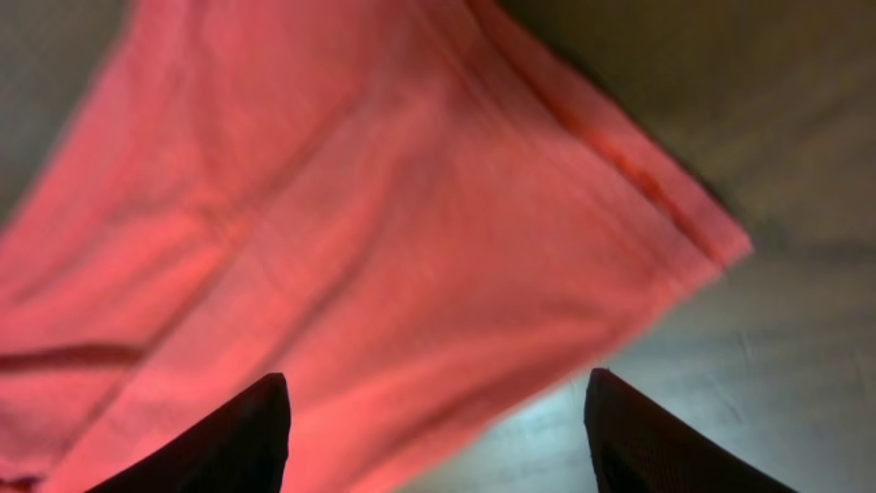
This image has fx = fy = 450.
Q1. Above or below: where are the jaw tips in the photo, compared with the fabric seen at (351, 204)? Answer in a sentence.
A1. In the photo, the jaw tips are below the fabric seen at (351, 204).

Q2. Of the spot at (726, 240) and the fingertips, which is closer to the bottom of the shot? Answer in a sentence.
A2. The fingertips are nearer the bottom of the shot than the spot at (726, 240).

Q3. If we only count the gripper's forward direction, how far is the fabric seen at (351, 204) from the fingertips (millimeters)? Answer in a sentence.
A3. Moving straight along its axis, the tool tip reaches the level of the fabric seen at (351, 204) after 139 mm.

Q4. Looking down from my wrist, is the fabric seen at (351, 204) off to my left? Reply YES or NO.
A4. YES

